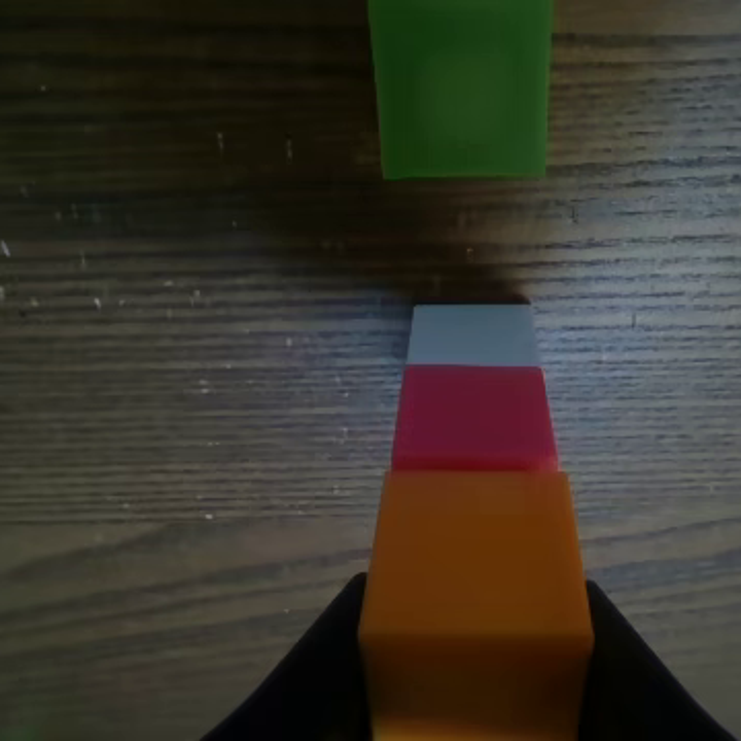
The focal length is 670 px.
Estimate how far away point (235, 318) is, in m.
0.148
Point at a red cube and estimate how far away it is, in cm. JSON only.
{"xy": [474, 418], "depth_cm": 10.8}
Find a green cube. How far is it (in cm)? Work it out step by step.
Pixel: (462, 87)
Edge pixels: (377, 90), (548, 90)
Apparent size = 548 − 377 = 171 px
Physical size ≈ 2.5 cm
Distance = focal length × physical size ÷ apparent size = 670 × 2.5 ÷ 171 = 9.8 cm
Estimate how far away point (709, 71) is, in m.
0.122
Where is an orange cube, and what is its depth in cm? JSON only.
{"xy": [474, 548], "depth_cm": 8.5}
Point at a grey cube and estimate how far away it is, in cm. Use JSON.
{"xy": [470, 334], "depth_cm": 13.3}
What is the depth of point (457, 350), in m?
0.127
